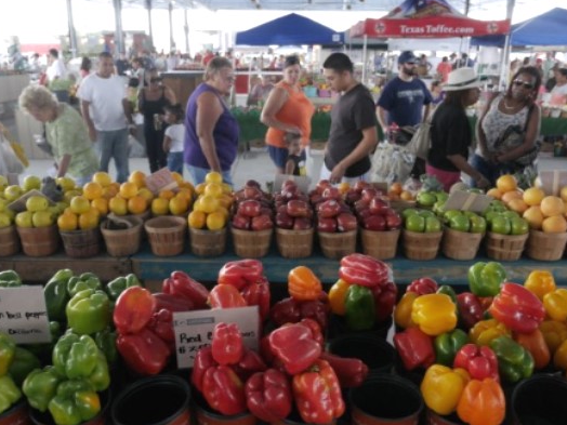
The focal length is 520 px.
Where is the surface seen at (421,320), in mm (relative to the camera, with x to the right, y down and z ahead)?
(362, 284, 1363)

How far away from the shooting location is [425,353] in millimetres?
1327

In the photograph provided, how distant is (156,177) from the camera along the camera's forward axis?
9.71ft

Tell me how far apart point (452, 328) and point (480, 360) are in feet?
0.62

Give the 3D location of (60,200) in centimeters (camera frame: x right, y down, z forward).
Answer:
(-123, -7, 283)

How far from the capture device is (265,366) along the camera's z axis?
124cm

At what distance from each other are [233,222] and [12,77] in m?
12.3

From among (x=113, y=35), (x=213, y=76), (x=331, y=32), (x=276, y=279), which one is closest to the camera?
(x=276, y=279)

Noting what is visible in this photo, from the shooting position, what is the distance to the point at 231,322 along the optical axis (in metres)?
1.29

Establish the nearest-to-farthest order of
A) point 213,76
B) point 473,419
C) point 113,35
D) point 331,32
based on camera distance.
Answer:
1. point 473,419
2. point 213,76
3. point 331,32
4. point 113,35

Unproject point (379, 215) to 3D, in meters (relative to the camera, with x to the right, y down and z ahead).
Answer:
(0.48, 0.02, 2.60)

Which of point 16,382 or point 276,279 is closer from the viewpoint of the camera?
point 16,382

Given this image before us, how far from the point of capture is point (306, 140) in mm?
4742

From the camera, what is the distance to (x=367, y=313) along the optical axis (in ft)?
5.03

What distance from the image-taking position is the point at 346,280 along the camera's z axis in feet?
5.33

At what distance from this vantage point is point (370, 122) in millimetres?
3510

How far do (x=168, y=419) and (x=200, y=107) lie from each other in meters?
2.73

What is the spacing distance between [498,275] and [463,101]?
2.45 m

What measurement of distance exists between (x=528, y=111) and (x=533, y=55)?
1740 cm

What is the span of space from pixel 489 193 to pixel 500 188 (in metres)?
0.06

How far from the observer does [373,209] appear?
2.61m

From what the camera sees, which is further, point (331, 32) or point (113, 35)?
point (113, 35)
